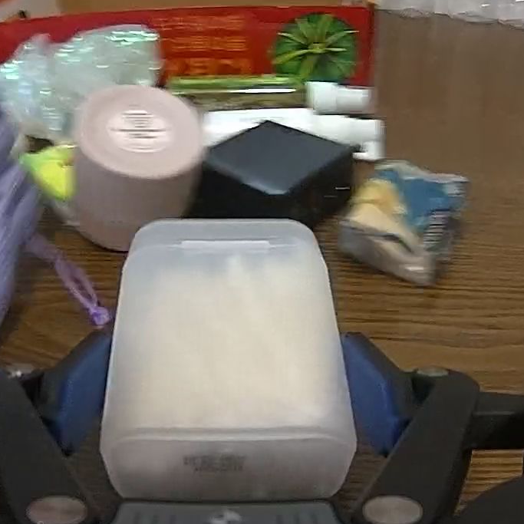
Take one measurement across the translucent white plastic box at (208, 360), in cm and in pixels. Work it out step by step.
Real size ≈ 4.4 cm
Edge pixels: (110, 360), (343, 360)
Apparent size = 343 − 110 = 233 px
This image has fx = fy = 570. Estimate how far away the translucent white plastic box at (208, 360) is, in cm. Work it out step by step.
Distance from the camera = focal length × real size ÷ apparent size = 570 × 4.4 ÷ 233 = 10.8 cm
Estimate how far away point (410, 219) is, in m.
0.24
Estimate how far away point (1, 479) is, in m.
0.06
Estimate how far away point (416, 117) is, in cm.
36.9
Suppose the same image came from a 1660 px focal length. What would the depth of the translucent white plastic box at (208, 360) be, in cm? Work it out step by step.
Distance from the camera = focal length × real size ÷ apparent size = 1660 × 4.4 ÷ 233 = 31.3 cm
